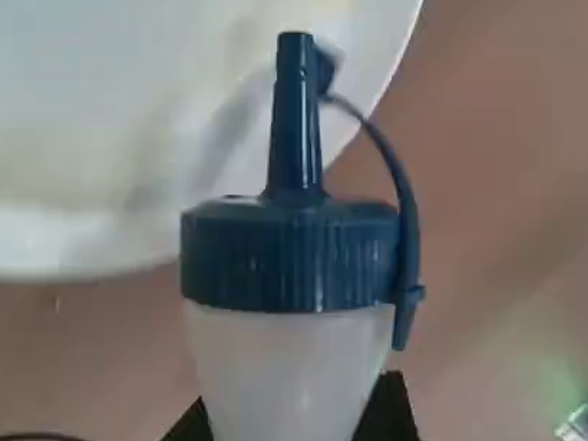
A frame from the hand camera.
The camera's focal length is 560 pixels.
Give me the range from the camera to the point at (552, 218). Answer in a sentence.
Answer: The z-distance from the camera to the point at (552, 218) is 28.7 centimetres.
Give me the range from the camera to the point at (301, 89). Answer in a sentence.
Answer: The z-distance from the camera to the point at (301, 89) is 12.0 centimetres.
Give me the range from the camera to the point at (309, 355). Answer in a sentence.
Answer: The z-distance from the camera to the point at (309, 355) is 10.6 centimetres.
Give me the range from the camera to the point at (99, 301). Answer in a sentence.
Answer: The z-distance from the camera to the point at (99, 301) is 21.0 centimetres.
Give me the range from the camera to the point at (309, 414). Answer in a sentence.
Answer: The z-distance from the camera to the point at (309, 414) is 10.8 centimetres.
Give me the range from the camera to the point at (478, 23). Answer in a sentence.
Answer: The z-distance from the camera to the point at (478, 23) is 19.6 centimetres.
